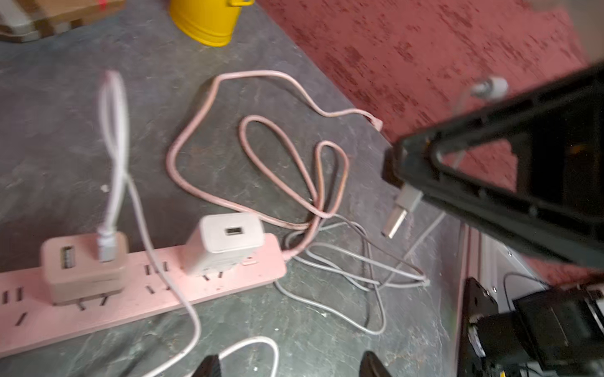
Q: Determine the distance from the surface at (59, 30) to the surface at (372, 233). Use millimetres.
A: 434 mm
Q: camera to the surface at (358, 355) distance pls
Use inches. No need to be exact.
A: 12 in
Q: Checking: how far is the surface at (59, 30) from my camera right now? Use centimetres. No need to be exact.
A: 29 cm
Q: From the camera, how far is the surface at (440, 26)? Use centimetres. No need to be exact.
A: 53 cm
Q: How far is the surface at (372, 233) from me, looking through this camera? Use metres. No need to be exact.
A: 0.42 m
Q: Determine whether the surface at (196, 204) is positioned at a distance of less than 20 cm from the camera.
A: nope
